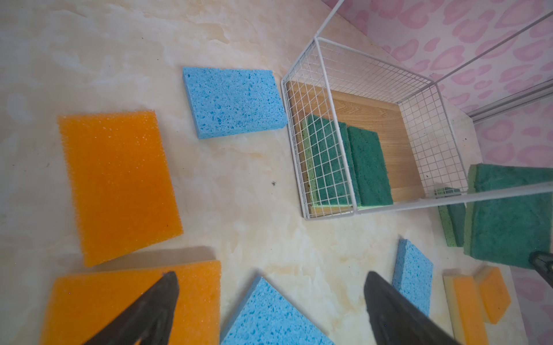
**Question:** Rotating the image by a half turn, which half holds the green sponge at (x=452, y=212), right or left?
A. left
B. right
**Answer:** A.

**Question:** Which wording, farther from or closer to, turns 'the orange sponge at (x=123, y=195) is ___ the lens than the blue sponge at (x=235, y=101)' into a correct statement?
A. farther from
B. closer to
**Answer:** B.

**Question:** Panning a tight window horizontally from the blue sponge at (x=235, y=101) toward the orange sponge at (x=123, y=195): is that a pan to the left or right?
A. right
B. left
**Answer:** B.

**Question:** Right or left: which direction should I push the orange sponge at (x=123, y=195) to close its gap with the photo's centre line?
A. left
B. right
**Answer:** B.

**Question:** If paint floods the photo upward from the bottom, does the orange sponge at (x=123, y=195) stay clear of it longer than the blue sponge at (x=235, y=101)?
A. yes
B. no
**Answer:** B.

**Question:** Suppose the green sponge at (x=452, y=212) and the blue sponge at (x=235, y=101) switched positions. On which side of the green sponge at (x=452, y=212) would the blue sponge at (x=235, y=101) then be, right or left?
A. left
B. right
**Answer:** B.

